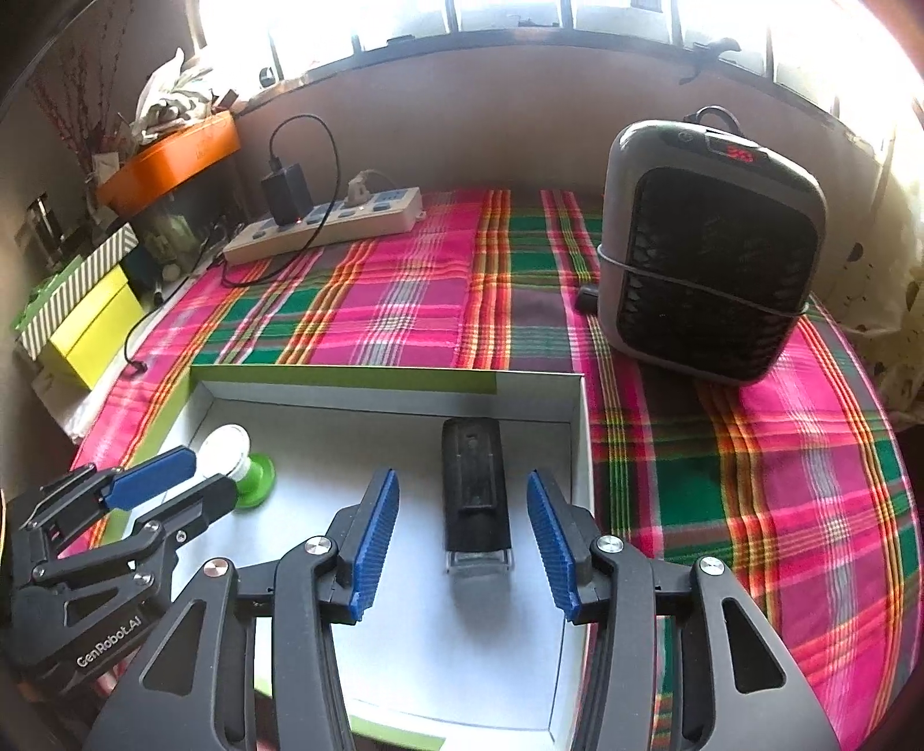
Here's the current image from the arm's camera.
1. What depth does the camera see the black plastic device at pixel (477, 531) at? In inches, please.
4.7in
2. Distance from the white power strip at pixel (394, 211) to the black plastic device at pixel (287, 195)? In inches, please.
5.3in
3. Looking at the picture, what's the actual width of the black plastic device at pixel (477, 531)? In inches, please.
0.9in
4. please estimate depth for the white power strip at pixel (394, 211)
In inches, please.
12.4in
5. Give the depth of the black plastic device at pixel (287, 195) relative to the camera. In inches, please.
12.7in
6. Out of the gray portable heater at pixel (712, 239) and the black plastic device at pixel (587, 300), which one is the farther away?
the black plastic device
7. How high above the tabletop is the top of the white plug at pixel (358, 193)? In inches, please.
1.9in
